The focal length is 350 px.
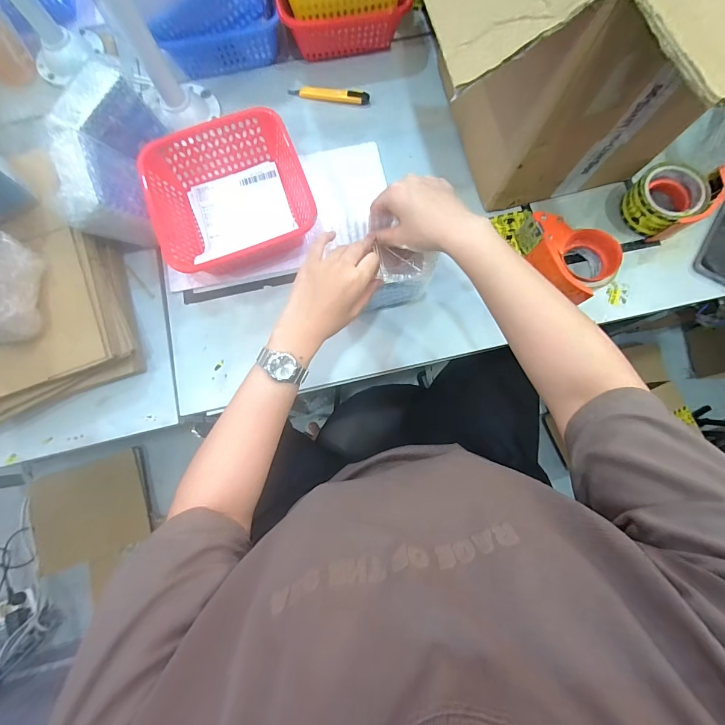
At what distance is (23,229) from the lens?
18.49 inches

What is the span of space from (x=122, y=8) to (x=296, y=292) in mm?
482

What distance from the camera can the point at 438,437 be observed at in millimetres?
558

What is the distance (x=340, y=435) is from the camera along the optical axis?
630mm

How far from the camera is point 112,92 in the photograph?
0.506m

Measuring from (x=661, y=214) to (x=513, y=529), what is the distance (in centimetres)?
56.2

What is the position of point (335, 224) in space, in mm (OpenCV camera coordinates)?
(-45, -233, 591)

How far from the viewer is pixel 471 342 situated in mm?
533

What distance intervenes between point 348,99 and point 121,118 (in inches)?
14.41

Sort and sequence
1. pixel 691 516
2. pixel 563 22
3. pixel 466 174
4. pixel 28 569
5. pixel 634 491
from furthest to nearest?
pixel 28 569
pixel 466 174
pixel 563 22
pixel 634 491
pixel 691 516

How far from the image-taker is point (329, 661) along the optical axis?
0.173 metres

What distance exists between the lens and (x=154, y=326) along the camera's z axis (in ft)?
1.822

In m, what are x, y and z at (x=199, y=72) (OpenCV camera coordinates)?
(-0.295, -0.525, 0.636)

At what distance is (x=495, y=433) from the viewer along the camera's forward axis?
51.2 cm

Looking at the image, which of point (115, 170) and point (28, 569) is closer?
point (115, 170)

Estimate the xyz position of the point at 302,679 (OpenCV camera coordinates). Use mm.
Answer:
(-29, 151, 168)

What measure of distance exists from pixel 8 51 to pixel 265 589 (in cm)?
97.3

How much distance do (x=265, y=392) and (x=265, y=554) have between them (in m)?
0.136

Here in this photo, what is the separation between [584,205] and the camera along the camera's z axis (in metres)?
0.581

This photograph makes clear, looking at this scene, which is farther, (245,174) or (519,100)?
(245,174)

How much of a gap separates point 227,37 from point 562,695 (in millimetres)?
861

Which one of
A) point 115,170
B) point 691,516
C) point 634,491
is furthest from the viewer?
point 115,170

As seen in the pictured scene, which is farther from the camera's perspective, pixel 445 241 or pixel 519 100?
pixel 519 100
